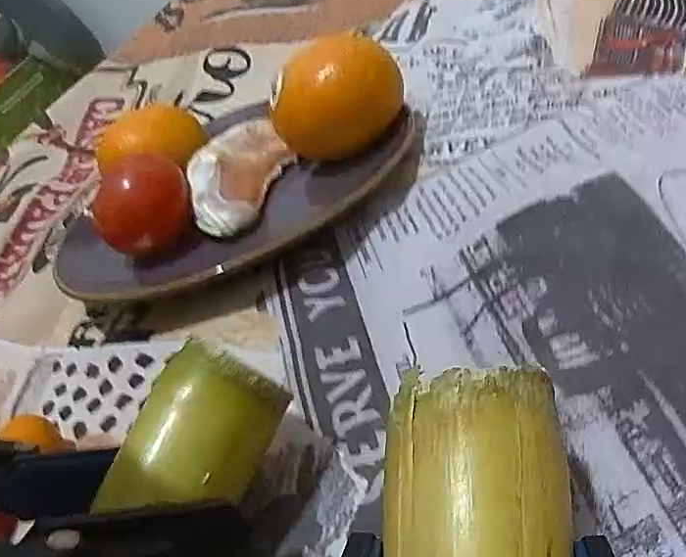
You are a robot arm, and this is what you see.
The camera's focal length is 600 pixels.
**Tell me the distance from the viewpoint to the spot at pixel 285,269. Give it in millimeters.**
247 mm.

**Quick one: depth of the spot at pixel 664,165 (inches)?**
8 in.

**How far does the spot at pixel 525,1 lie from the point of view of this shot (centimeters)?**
37 cm.

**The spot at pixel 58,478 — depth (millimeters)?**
150 mm.

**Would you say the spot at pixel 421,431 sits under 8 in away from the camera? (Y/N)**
Y.

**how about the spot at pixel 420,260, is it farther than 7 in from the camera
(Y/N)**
Y.

